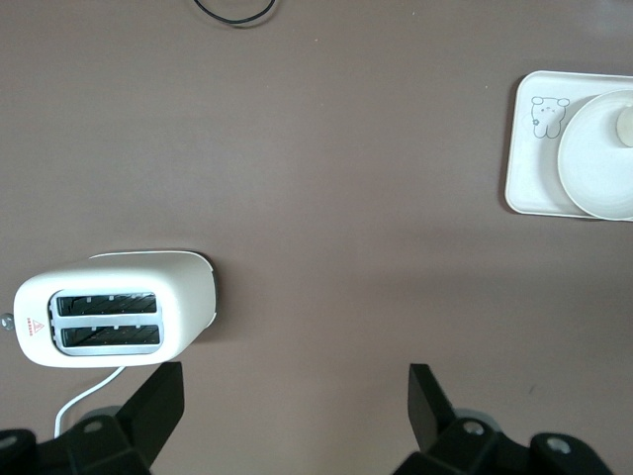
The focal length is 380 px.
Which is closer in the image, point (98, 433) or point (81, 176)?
point (98, 433)

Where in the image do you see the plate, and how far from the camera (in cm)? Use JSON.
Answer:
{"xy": [593, 168], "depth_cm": 60.8}

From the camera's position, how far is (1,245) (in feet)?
2.083

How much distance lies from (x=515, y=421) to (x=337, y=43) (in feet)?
2.296

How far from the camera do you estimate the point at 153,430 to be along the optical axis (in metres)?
0.125

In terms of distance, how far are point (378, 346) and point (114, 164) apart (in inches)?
20.83

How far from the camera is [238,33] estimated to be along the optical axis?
0.593 m

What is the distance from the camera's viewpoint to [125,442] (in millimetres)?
102

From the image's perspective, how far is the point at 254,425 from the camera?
2.192ft

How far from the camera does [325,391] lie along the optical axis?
0.659 metres

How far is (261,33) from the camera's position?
59.2 cm

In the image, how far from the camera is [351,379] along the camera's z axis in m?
0.657

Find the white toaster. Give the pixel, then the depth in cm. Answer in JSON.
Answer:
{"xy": [114, 312], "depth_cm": 50.8}

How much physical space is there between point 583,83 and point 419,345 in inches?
19.32

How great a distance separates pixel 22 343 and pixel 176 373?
482 mm

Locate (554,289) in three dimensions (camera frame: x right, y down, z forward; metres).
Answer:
(0.391, 0.079, 0.634)

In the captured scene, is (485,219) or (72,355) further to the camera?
(485,219)

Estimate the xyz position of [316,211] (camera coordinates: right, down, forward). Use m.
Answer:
(-0.006, -0.049, 0.624)

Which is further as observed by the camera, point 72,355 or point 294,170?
point 294,170
